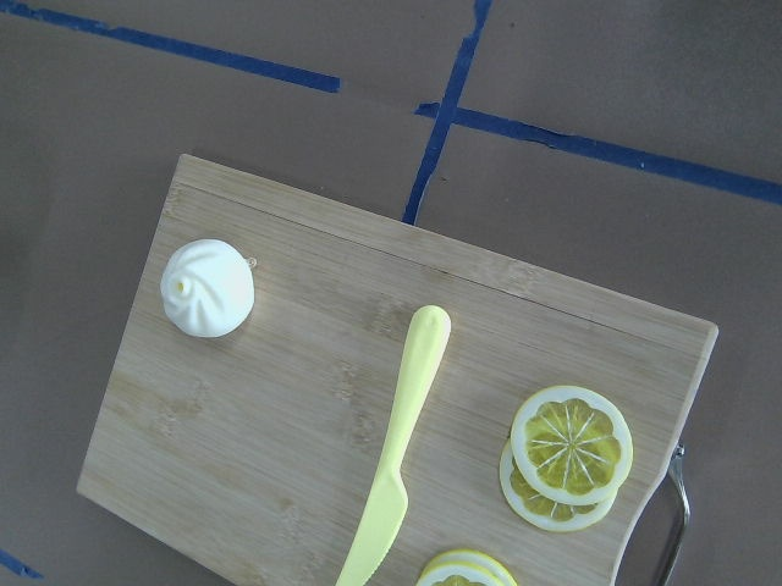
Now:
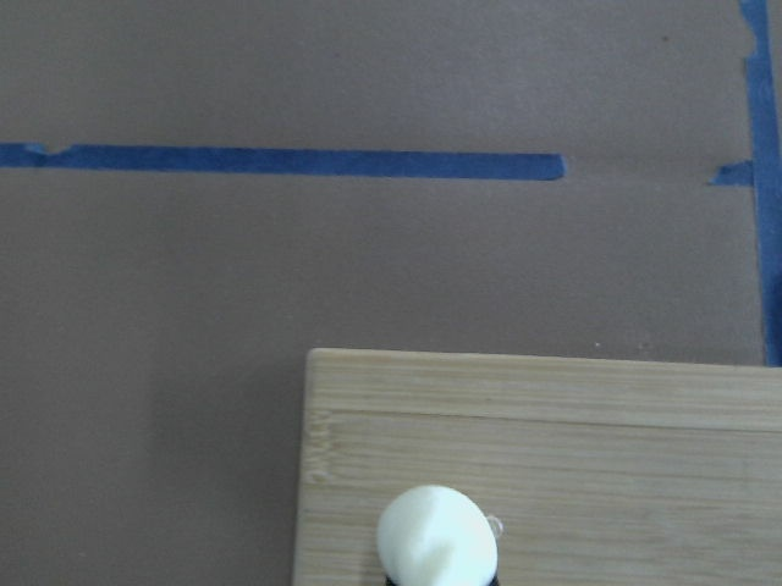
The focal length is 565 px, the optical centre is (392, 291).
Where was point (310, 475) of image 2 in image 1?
[164, 210]
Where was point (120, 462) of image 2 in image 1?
[106, 190]
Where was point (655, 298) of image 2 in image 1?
[358, 170]
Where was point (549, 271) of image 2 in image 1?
[312, 143]
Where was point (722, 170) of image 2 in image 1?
[421, 105]
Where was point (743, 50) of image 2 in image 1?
[464, 32]
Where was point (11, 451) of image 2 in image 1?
[67, 173]
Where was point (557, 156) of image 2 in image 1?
[338, 79]
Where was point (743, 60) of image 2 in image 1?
[462, 38]
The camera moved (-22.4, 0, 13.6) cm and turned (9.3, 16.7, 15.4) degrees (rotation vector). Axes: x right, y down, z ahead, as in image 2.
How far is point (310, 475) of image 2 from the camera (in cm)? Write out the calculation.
In image 1: (164, 210)
Lens distortion: small
With the camera's turn undone = (164, 210) rotated by (-9.3, -16.7, -15.4) degrees = (-62, 396)
Shift in x = -62 − 310 = -372 px
Pixels from centre = -62 − 392 = -454 px
Depth = (focal length × move right − pixels from centre × move ahead) ÷ shift = (565 × (-22.4) − (-454) × 13.6) ÷ (-372) = (-12656 − (-6174.4)) ÷ (-372) = -6481.6 ÷ (-372) = 17.4 cm
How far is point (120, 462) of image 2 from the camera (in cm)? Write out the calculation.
In image 1: (106, 190)
Lens distortion: small
With the camera's turn undone = (106, 190) rotated by (-9.3, -16.7, -15.4) degrees = (-150, 393)
Shift in x = -150 − 120 = -270 px
Pixels from centre = -150 − 392 = -542 px
Depth = (focal length × move right − pixels from centre × move ahead) ÷ shift = (565 × (-22.4) − (-542) × 13.6) ÷ (-270) = (-12656 − (-7371.2)) ÷ (-270) = -5284.8 ÷ (-270) = 19.6 cm
